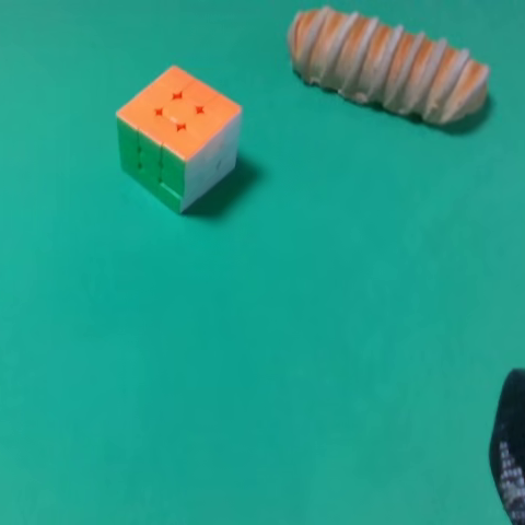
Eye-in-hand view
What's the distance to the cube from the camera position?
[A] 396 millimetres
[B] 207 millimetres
[A]
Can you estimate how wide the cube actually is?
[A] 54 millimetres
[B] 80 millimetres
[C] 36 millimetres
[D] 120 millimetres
[B]
